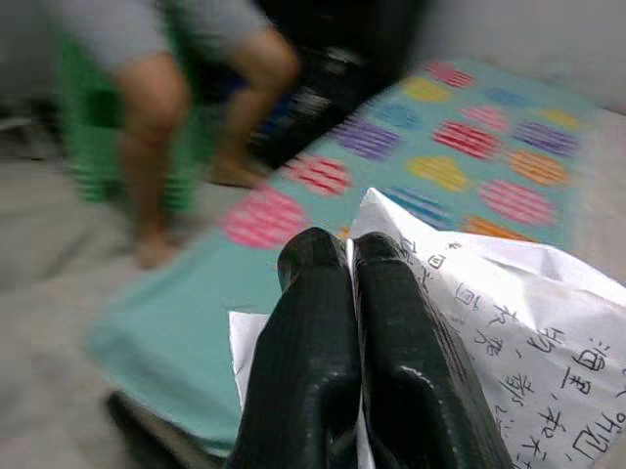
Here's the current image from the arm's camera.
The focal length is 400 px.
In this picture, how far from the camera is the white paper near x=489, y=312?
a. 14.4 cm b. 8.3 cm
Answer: b
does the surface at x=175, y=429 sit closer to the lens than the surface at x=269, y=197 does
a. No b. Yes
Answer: b
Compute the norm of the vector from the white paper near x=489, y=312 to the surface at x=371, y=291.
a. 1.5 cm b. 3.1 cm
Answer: b
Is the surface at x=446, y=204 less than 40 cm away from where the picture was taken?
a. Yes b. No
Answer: b
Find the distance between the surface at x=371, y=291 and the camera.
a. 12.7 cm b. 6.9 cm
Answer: b
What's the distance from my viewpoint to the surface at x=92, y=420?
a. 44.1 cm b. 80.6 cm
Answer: b
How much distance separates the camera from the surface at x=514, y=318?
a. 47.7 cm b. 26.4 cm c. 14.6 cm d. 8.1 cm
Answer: d
